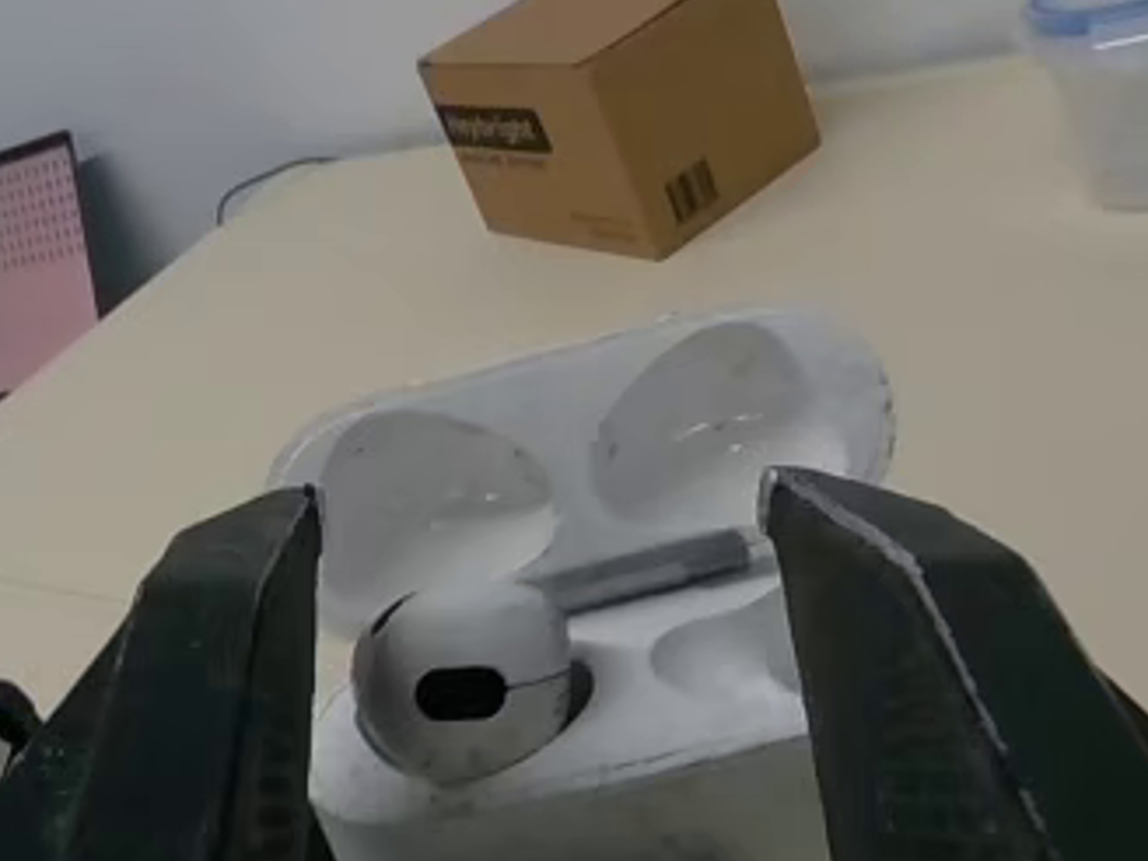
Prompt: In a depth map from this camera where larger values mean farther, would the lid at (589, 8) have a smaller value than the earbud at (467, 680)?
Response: no

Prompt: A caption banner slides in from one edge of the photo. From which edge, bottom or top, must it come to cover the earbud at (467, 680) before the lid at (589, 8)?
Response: bottom

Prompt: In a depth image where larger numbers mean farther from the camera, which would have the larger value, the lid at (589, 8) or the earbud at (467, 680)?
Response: the lid

